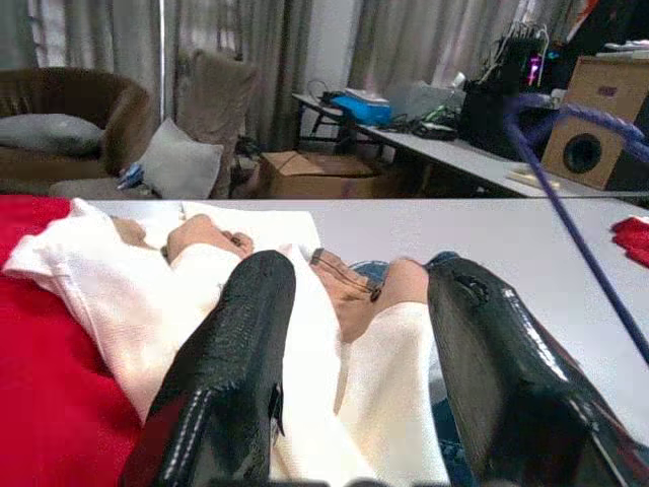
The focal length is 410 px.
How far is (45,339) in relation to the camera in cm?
18.6

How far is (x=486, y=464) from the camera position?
6.9 centimetres

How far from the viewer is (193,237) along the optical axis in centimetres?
27.6

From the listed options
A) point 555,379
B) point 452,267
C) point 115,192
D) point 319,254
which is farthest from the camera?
point 115,192

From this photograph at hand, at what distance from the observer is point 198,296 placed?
210 mm

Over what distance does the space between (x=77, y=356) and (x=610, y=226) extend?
85.3 centimetres

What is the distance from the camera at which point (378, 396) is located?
0.606ft

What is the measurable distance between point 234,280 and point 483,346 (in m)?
0.047

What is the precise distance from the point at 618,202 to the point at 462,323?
101.3 cm

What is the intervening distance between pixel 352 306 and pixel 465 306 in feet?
0.648

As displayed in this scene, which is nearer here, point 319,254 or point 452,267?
point 452,267

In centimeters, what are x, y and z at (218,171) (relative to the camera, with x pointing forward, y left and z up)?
(115.2, 30.5, 19.7)

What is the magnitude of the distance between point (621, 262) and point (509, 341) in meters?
0.668

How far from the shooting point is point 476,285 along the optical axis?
0.078m

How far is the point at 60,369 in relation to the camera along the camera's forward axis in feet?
0.565

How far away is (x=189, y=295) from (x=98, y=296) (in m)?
0.040

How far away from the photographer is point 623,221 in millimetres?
771

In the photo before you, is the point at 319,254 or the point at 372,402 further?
the point at 319,254

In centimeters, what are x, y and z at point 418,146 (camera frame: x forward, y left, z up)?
(120.6, -26.3, 28.0)

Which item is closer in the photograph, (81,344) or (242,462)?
(242,462)

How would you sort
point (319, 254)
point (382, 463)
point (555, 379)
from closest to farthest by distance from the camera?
point (555, 379) < point (382, 463) < point (319, 254)

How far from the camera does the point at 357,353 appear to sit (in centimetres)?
21.1

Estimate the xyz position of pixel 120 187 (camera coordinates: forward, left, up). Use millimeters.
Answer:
(1172, 591, 157)
